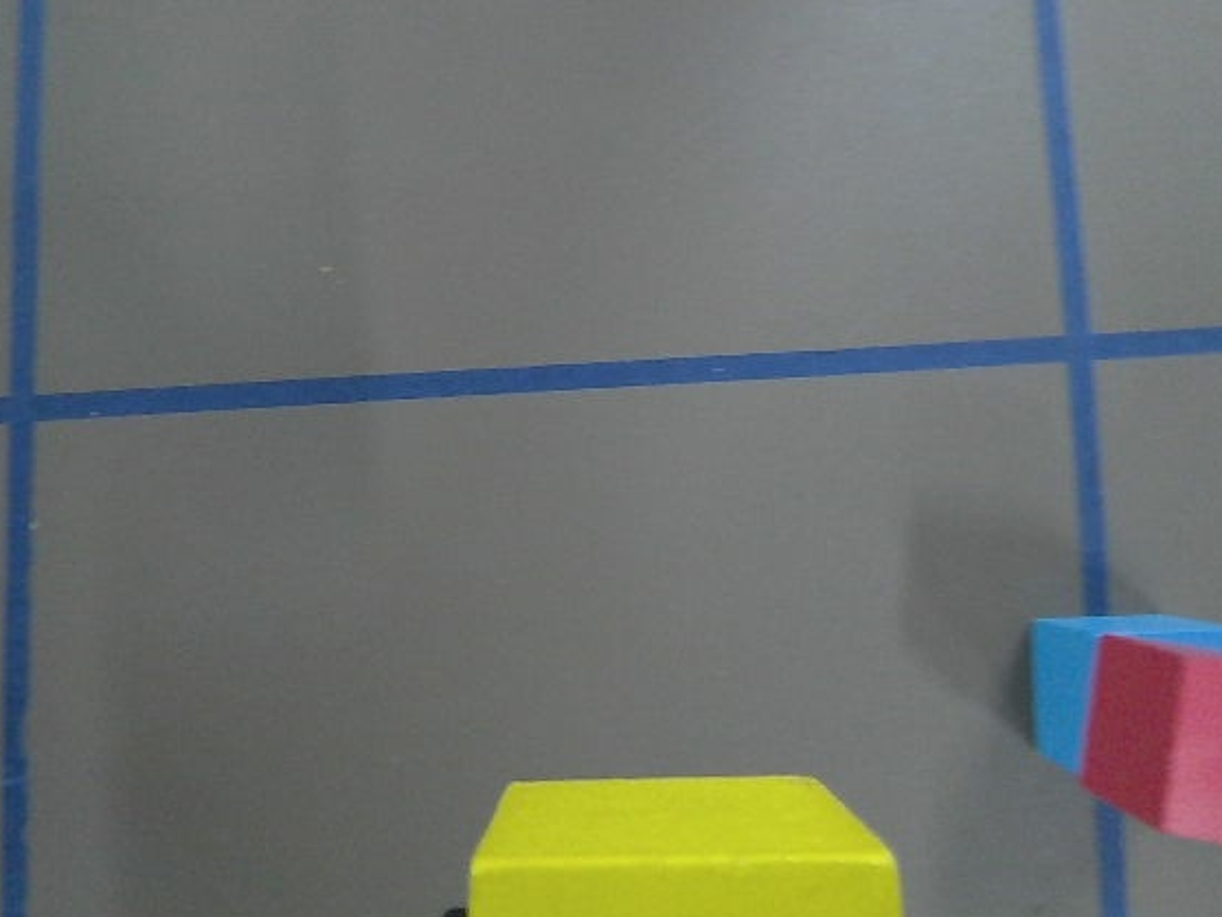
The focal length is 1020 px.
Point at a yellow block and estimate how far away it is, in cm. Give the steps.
Position in the image: (681, 852)
Opposite edges: (474, 853), (891, 853)
Span in pixels = 891 − 474 = 417 px
Real span ≈ 5.5 cm
Depth = focal length × real span / span in pixels = 1020 × 5.5 / 417 = 13.5 cm
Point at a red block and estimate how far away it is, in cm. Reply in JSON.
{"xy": [1205, 766], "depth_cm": 27.5}
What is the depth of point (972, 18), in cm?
39.6
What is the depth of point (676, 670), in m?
0.377
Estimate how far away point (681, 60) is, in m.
0.395
